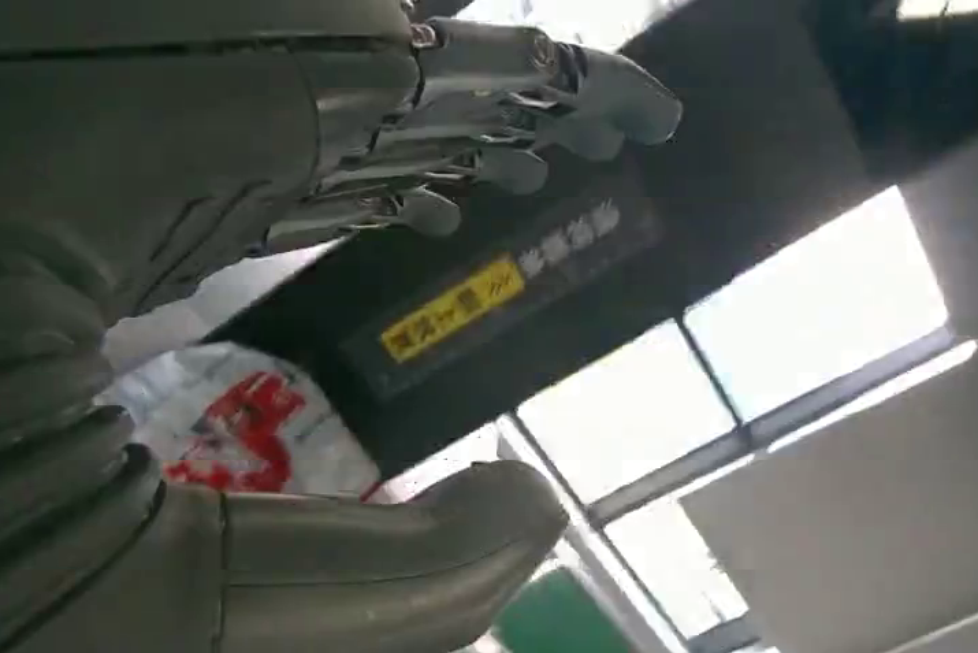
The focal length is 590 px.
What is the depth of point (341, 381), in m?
0.356
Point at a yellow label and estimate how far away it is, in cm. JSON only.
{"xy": [495, 284], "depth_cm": 32.5}
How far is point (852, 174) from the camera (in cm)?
29.5
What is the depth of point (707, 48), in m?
0.275
